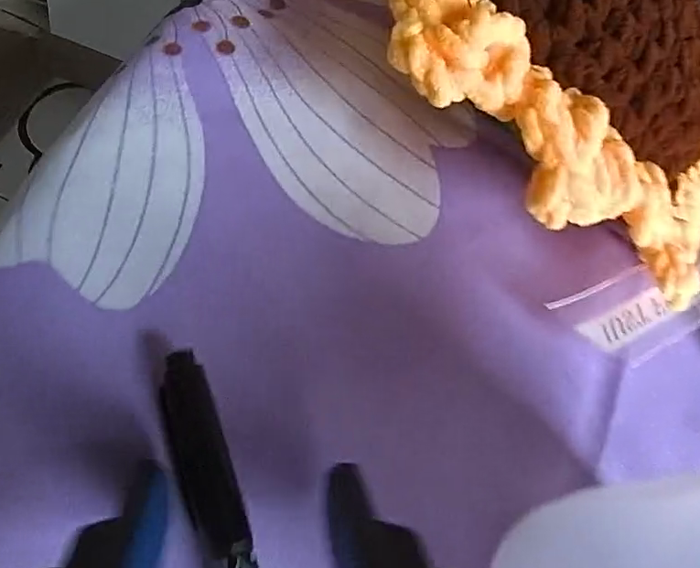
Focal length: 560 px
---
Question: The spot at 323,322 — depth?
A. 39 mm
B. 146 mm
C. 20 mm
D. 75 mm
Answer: B

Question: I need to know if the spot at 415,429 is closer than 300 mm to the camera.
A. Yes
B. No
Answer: A

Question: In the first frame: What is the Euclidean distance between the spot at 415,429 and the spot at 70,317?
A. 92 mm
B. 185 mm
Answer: A

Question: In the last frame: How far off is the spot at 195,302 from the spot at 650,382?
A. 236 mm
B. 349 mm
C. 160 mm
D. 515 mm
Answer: C

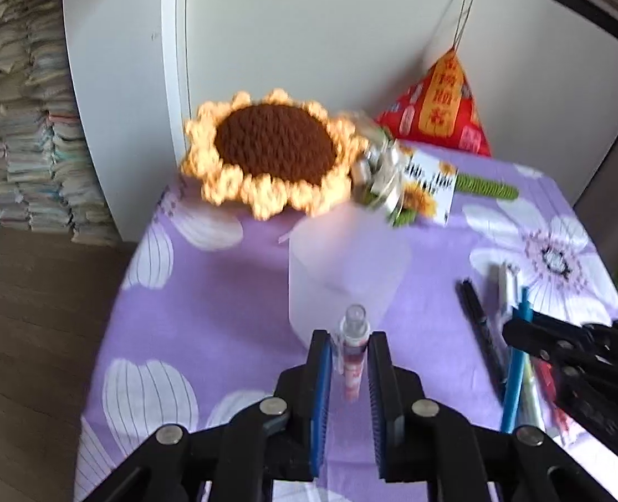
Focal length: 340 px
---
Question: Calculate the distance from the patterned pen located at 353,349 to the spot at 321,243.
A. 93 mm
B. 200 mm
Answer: A

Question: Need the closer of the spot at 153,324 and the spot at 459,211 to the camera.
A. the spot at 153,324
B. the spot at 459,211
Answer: A

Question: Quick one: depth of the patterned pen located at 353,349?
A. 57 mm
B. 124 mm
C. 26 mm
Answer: B

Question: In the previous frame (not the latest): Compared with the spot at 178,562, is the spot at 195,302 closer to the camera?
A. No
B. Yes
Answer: A

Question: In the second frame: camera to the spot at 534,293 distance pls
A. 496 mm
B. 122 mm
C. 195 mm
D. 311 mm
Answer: D

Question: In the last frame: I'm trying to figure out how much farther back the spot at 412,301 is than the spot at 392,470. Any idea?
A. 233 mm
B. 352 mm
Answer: A

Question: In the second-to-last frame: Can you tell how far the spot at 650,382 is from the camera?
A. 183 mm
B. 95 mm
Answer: A

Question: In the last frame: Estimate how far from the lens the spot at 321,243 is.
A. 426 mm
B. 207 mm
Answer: B

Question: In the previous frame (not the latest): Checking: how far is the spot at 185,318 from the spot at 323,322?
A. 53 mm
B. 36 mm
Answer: B

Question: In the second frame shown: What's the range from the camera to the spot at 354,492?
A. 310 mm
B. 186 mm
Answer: B

